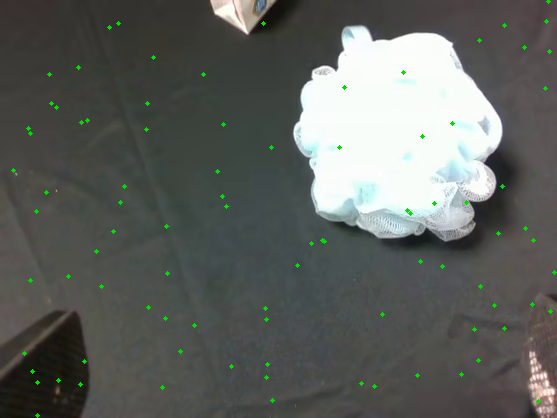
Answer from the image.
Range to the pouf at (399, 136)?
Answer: ~32.9 cm
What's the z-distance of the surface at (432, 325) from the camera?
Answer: ~38.1 cm
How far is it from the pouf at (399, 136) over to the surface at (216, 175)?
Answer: ~16.1 cm
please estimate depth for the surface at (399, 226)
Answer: ~36.7 cm
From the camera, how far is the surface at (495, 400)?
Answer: ~36.3 cm
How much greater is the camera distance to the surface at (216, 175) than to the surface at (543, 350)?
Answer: ~31.4 cm
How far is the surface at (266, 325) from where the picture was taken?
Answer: ~38.6 cm
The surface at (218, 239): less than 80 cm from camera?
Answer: Yes
